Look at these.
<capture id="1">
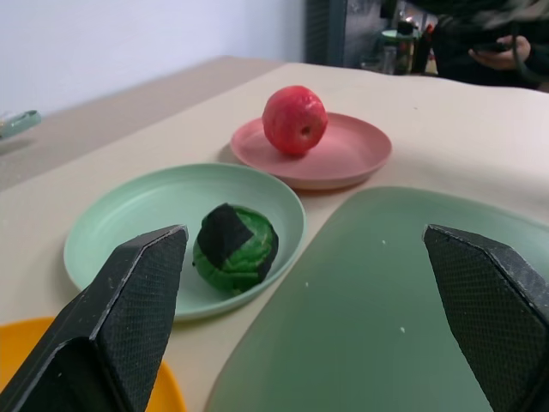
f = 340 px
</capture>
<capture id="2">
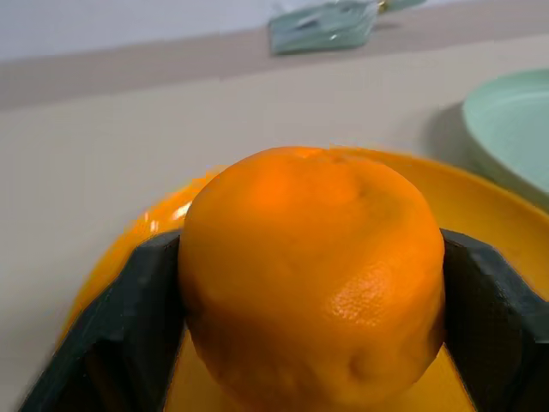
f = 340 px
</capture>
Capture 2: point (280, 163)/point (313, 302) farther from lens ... point (280, 163)
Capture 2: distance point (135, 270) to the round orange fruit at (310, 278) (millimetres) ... 36
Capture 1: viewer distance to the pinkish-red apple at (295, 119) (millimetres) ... 372
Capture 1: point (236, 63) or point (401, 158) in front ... point (401, 158)
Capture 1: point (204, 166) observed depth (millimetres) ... 358
